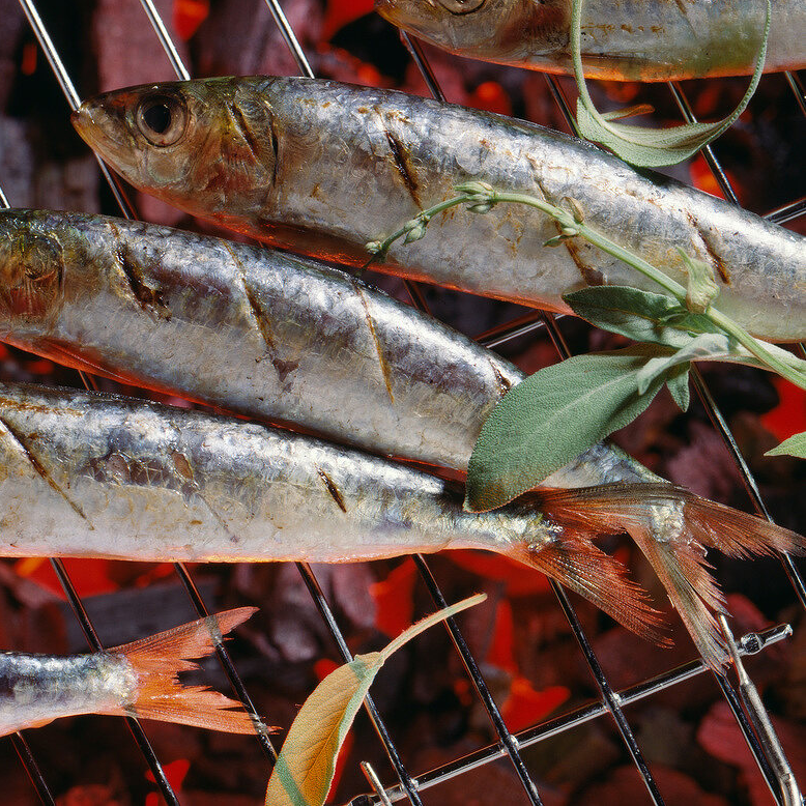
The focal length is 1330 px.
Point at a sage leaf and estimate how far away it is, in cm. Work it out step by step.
Position in the image: (556, 421)
Edge pixels: (465, 494), (661, 346)
Apparent size = √((661 - 465)² + (494 - 346)²) = 246 px
Actual size ≈ 3.8 cm
Distance from the camera = focal length × actual size / apparent size = 1330 × 3.8 / 246 = 20.5 cm
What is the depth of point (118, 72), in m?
0.272
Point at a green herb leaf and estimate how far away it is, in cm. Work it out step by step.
Position in the image: (334, 719)
Edge pixels: (267, 804), (477, 595)
Apparent size = √((477 - 267)² + (804 - 595)²) = 296 px
Actual size ≈ 5.0 cm
Distance from the camera = focal length × actual size / apparent size = 1330 × 5.0 / 296 = 22.5 cm
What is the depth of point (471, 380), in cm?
23.5
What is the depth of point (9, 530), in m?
0.226
